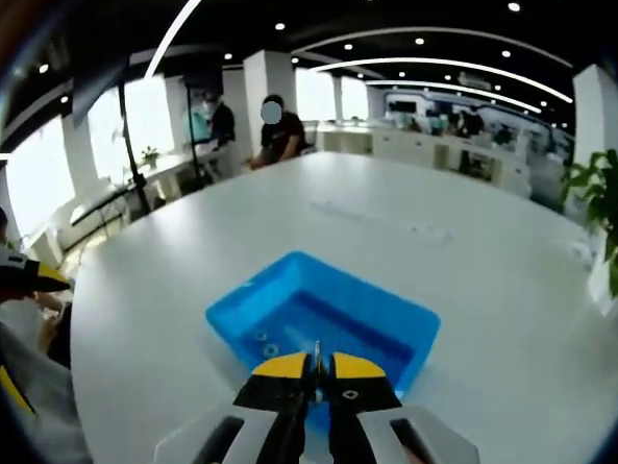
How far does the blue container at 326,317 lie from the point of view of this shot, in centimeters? roughly 22.0cm
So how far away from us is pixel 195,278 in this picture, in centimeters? roughly 29.5cm
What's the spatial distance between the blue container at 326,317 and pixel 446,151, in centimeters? roughly 313.8cm
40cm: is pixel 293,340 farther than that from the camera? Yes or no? no
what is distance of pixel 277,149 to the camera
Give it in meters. roughly 2.101m
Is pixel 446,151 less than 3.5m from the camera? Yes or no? yes
